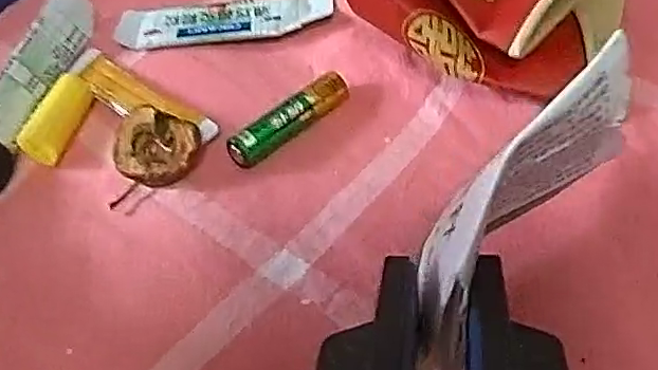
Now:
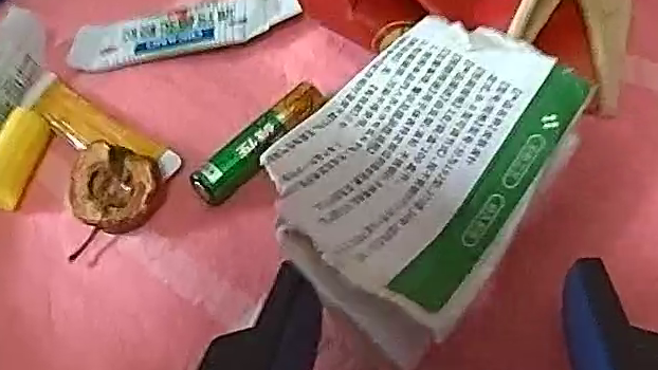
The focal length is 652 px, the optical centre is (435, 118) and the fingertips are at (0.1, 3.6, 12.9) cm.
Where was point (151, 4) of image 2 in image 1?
out of view
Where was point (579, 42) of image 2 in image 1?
[578, 57]
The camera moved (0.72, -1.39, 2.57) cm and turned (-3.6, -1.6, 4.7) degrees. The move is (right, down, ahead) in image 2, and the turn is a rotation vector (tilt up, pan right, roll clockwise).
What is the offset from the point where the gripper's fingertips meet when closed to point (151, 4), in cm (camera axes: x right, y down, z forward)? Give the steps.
In image 1: out of view, so can't triangulate
Depth by eye ≈ 20.7 cm
Right of the camera ≈ -9.8 cm
Down from the camera ≈ -3.9 cm
From the fingertips = (right, down, depth) - fingertips = (-9.8, -3.9, 20.7) - (0.1, 3.6, 12.9) = (-9.9, -7.5, 7.8) cm
Between the fingers? no
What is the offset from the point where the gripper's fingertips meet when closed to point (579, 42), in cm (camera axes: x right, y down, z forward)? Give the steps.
In image 1: (578, 57)
Lens distortion: small
Without the rotation = (578, 57) rotated by (3.6, 1.6, -4.7) degrees = (591, 2)
Disparity in y = 2 - 42 = -40 px
Pixels from centre = 2 - 118 = -116 px
Depth = (focal length · move down - pixels from centre · move ahead) / disparity = (652 · (-1.39) - (-116) · 2.57) / (-40) = (-906.28 - (-298.12)) / (-40) = -608.16 / (-40) = 15.2 cm
Right of the camera = (x - centre x) · depth / focal length = (579 - 435) · 15.2 / 652 = 3.4 cm
Down from the camera = (y - centre y) · depth / focal length = (42 - 118) · 15.2 / 652 = -1.8 cm
From the fingertips = (right, down, depth) - fingertips = (3.4, -1.8, 15.2) - (0.1, 3.6, 12.9) = (3.3, -5.4, 2.3) cm
Between the fingers? no
